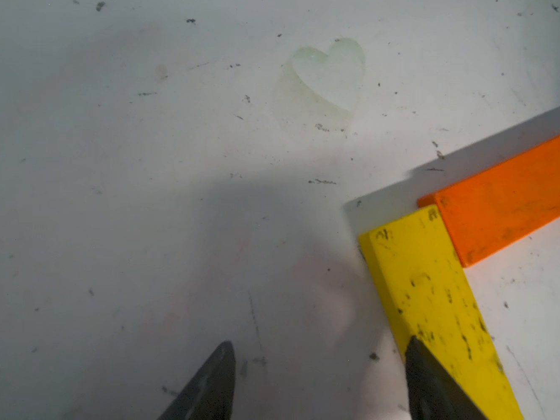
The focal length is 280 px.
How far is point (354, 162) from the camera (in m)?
0.12
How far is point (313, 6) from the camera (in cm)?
12.6
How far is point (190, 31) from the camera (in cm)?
11.4
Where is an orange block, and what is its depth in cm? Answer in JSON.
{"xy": [495, 206], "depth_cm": 10.6}
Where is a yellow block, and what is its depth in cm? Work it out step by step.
Pixel: (409, 250)
Edges: (397, 344), (478, 311)
Apparent span = √((478 - 397)² + (344 - 311)²) = 87 px
True span ≈ 3.0 cm
Depth = focal length × true span / apparent span = 280 × 3.0 / 87 = 9.7 cm
